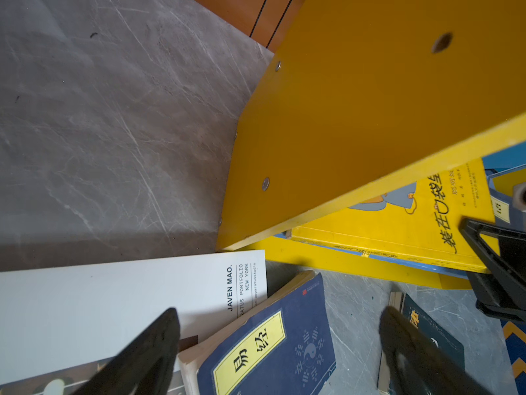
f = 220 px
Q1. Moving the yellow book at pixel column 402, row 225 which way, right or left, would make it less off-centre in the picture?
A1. left

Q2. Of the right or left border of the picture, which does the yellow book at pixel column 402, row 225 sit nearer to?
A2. right

